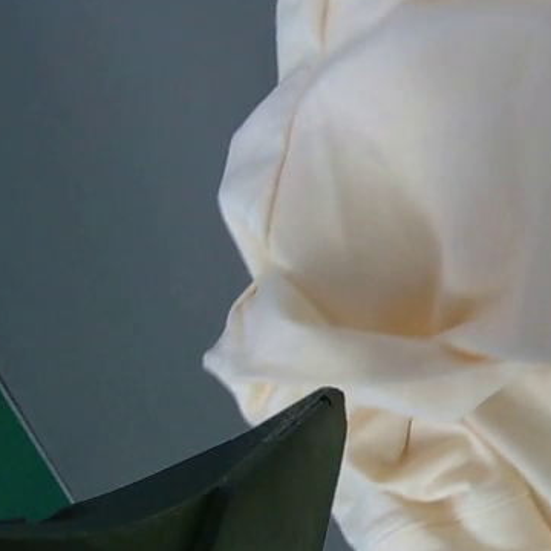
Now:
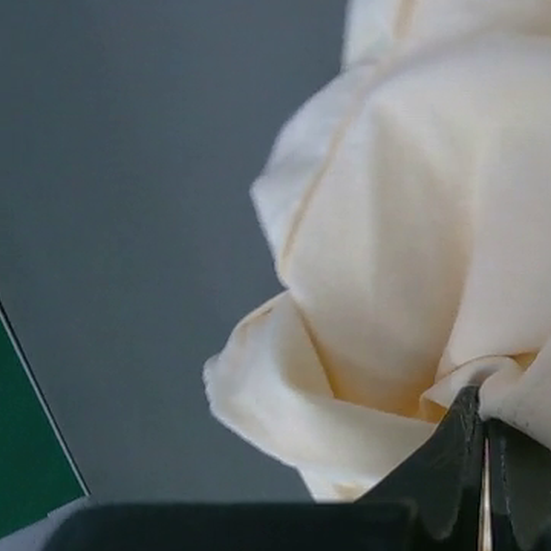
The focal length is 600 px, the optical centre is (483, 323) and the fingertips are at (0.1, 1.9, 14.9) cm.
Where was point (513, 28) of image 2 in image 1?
[406, 7]
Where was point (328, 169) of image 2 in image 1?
[287, 156]
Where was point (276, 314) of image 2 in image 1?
[265, 287]
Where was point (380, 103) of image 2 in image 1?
[318, 94]
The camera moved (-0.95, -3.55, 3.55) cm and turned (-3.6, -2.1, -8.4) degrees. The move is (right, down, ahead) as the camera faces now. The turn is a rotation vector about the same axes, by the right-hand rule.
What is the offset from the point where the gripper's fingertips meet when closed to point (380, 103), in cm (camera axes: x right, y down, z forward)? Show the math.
Same point in image 1: (318, 94)
Lens distortion: small
With the camera's turn undone = (318, 94) rotated by (3.6, 2.1, 8.4) degrees = (376, 31)
Disparity in y = 31 − 103 = -72 px
Pixels from centre = 31 − 323 = -292 px
Depth = (focal length × move down − pixels from centre × move ahead) ÷ disparity = (600 × (-3.55) − (-292) × 3.55) ÷ (-72) = (-2130 − (-1036.6)) ÷ (-72) = -1093.4 ÷ (-72) = 15.2 cm
Right of the camera = (x − centre x) × depth ÷ focal length = (380 − 483) × 15.2 ÷ 600 = -2.6 cm
Down from the camera = (y − centre y) × depth ÷ focal length = (103 − 323) × 15.2 ÷ 600 = -5.6 cm
From the fingertips = (right, down, depth) − fingertips = (-2.6, -5.6, 15.2) − (0.1, 1.9, 14.9) = (-2.7, -7.5, 0.3) cm
Between the fingers? no
